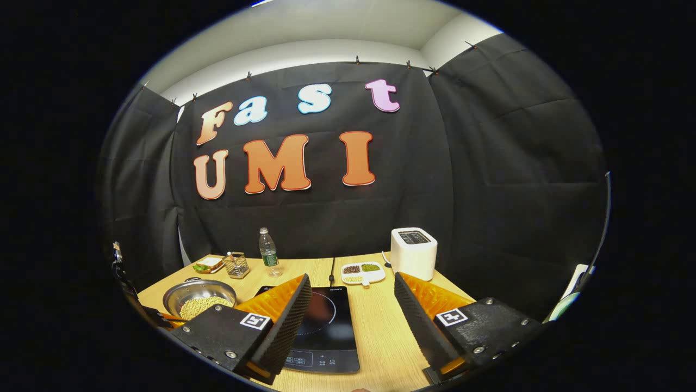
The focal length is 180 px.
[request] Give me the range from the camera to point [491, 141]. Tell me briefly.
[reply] Point [491, 141] lies at roughly 58.0 cm from the camera.
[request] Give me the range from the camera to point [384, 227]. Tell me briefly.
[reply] Point [384, 227] lies at roughly 86.2 cm from the camera.
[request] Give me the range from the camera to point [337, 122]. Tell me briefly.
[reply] Point [337, 122] lies at roughly 83.5 cm from the camera.
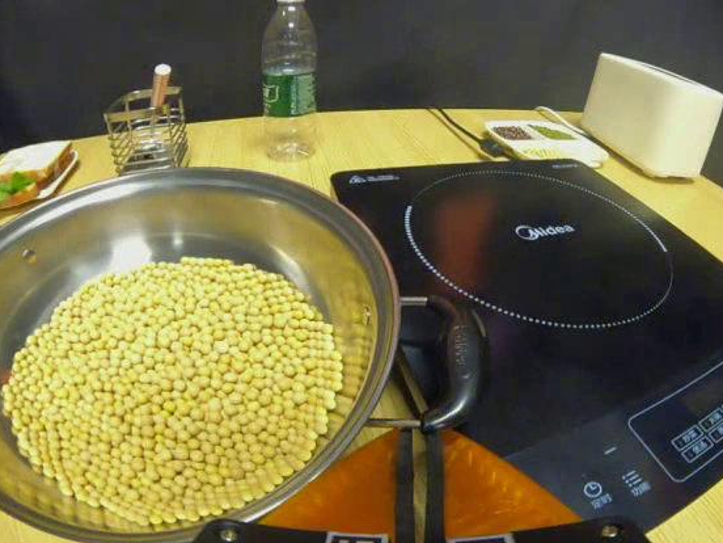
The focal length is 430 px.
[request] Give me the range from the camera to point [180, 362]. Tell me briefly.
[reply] Point [180, 362] lies at roughly 20.5 cm from the camera.
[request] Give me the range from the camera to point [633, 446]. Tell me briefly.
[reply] Point [633, 446] lies at roughly 14.0 cm from the camera.
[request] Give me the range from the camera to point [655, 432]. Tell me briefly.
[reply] Point [655, 432] lies at roughly 14.4 cm from the camera.
